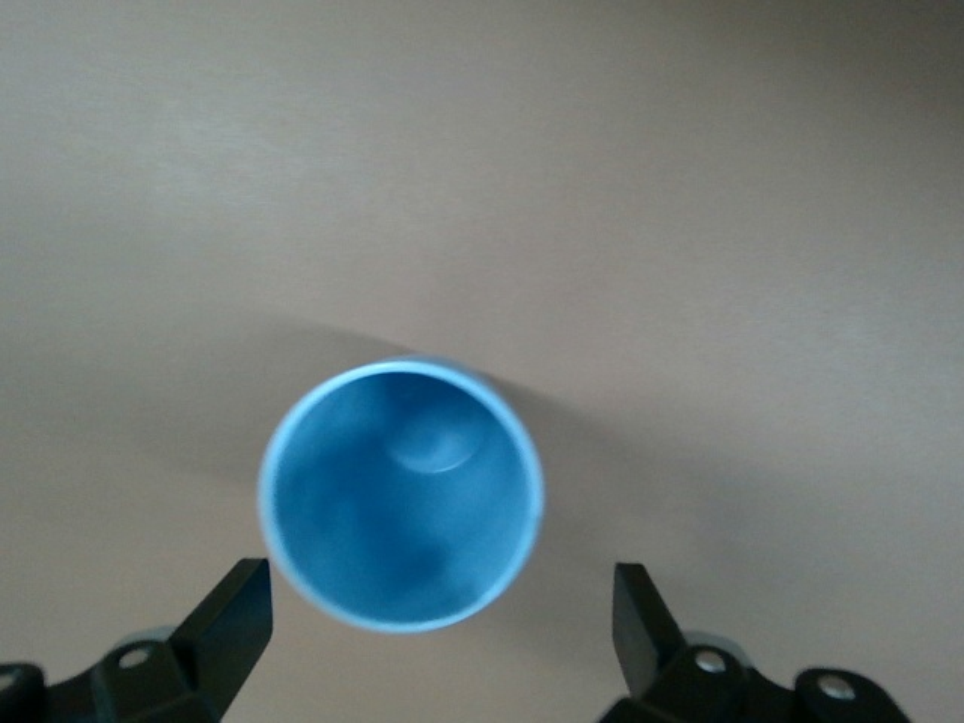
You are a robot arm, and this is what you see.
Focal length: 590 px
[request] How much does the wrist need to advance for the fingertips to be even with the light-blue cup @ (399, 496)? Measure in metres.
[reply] 0.079 m
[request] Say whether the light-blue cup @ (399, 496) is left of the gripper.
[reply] Yes
